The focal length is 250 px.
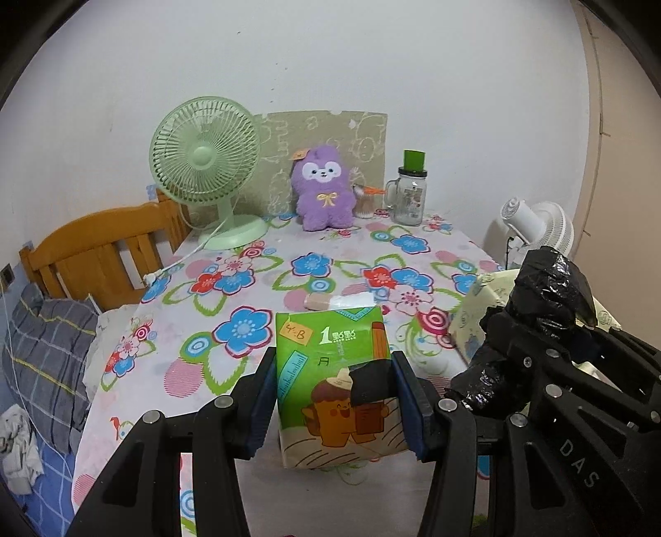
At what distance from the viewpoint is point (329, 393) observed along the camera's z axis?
0.313 ft

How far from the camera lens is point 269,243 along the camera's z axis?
0.526 m

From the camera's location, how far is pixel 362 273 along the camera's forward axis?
42.9cm

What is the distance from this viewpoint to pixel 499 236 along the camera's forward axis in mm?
848

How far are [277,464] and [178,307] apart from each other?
0.951 feet

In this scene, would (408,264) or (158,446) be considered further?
(408,264)

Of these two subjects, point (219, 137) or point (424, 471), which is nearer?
point (424, 471)

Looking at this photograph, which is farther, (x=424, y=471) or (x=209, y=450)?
(x=424, y=471)

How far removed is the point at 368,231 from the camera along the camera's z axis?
570 millimetres

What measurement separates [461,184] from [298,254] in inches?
23.60

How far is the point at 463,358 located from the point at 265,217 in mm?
585

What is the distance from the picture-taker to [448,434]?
62 mm

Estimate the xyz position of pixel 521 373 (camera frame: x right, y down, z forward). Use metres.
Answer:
(0.096, 0.043, 0.099)

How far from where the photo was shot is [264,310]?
0.354m

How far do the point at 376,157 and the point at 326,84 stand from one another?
0.817 feet

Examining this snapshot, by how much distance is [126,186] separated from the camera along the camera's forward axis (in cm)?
51.4

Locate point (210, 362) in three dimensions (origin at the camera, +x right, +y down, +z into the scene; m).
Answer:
(-0.150, 0.089, 0.276)

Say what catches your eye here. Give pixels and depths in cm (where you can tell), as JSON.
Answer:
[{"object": "wooden headboard", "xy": [103, 244]}, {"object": "table", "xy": [248, 298], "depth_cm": 37.8}, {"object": "bag", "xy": [334, 413], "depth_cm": 9.0}, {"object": "purple plush", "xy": [324, 190], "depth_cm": 54.6}, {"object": "green tissue pack", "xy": [337, 372], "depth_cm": 10.1}, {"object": "green fan", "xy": [207, 165], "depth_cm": 37.2}]
